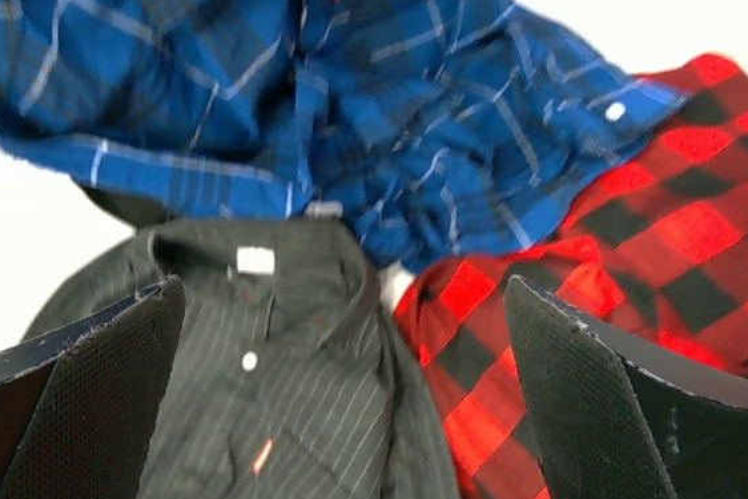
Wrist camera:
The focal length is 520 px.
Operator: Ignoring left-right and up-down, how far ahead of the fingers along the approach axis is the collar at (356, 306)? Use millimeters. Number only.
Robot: 127
